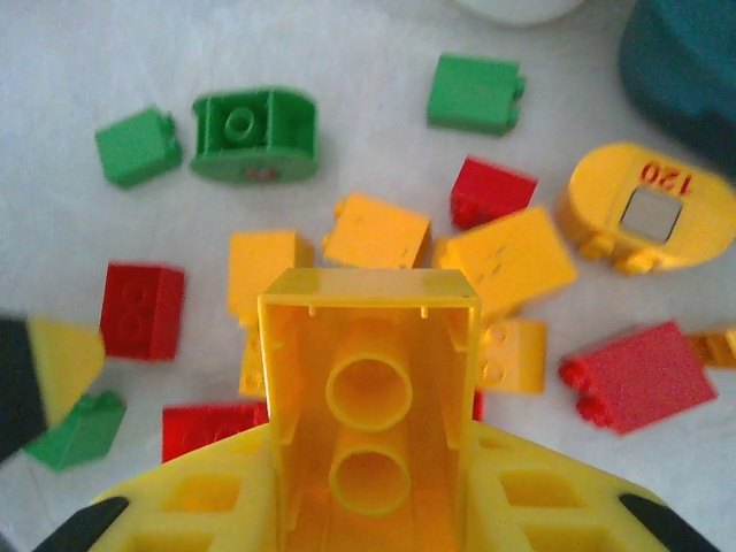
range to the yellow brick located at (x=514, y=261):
6.6 in
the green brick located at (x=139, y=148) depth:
9.5 in
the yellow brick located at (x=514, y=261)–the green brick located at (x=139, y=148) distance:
7.9 in
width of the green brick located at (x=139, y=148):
1.7 in
